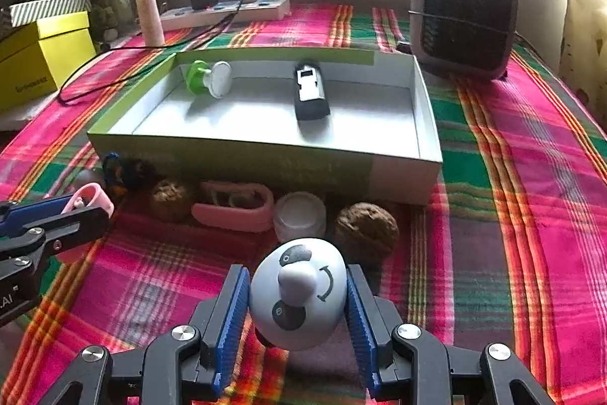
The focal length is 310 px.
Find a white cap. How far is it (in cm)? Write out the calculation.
Position in the image: (300, 215)
Endpoints: (274, 219), (325, 212)
Size in pixels = √((325 - 274)² + (219 - 212)²) = 51 px
Actual size ≈ 2.6 cm
Depth = focal length × actual size / size in pixels = 310 × 2.6 / 51 = 15.8 cm
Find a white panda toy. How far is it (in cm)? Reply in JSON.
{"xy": [298, 288], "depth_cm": 10.4}
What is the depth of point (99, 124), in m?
0.21
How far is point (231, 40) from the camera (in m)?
0.38
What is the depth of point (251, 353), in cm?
12.6
